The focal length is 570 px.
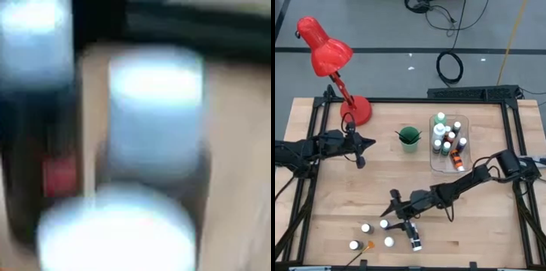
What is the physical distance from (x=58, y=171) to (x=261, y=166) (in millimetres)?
123

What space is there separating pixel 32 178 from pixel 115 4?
22.8 cm

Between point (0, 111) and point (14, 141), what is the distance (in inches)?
0.47

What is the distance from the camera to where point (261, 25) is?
16.25 inches

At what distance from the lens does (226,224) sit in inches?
10.04

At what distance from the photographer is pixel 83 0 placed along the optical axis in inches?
15.98

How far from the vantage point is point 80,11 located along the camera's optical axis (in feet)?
1.341

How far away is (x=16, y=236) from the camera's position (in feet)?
0.760

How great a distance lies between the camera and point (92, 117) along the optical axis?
0.335m

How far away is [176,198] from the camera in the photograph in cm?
15.6

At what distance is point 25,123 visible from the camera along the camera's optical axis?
8.01 inches

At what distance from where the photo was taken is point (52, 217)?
222mm

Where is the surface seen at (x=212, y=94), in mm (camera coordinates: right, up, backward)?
(46, 25, -364)

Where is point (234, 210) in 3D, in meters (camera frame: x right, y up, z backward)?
(0.045, -0.035, -0.264)

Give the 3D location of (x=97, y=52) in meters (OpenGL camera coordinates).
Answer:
(-0.028, 0.059, -0.417)

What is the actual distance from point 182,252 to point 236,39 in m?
0.320
